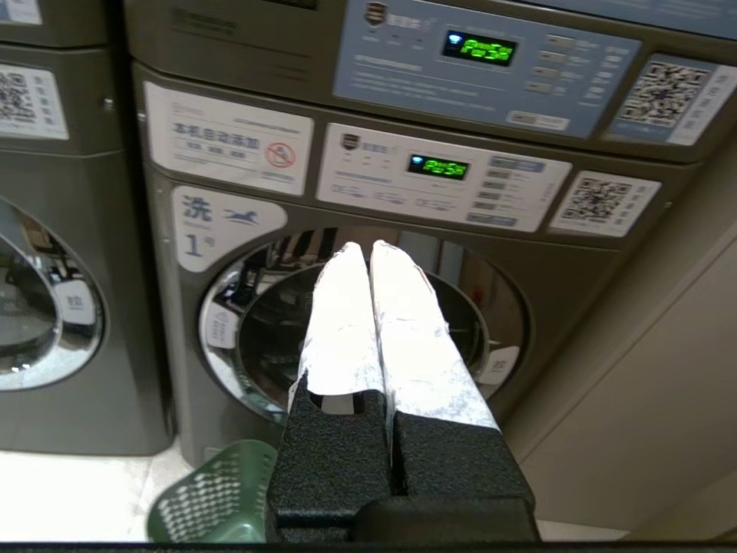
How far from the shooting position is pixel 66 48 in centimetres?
50.9

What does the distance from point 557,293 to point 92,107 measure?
2.181ft

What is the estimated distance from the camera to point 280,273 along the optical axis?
704 millimetres

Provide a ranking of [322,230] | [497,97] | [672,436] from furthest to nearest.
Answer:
1. [672,436]
2. [322,230]
3. [497,97]

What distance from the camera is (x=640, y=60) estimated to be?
20.02 inches

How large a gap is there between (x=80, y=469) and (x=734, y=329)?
1301 mm

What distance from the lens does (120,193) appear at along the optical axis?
0.660 metres

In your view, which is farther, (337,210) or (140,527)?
(140,527)

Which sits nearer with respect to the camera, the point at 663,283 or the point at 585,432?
the point at 663,283

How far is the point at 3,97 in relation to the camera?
1.751 ft

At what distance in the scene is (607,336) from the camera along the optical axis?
0.835 m

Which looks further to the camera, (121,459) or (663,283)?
(121,459)

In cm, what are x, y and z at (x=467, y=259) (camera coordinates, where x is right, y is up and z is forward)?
(13.1, 2.4, 69.2)

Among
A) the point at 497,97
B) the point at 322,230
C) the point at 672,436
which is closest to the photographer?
the point at 497,97

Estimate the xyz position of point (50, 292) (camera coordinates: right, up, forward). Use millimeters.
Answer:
(-504, -25, 753)

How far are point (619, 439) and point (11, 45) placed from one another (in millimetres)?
1148

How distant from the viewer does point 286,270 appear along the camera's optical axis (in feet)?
2.305

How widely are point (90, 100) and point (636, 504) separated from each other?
1.346 metres

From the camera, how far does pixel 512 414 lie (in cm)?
102.7

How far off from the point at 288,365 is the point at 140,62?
0.521 meters

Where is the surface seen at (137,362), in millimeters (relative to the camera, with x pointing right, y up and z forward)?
(-436, -163, 914)

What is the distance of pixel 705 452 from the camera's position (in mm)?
1018

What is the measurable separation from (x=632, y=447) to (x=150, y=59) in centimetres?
106.9
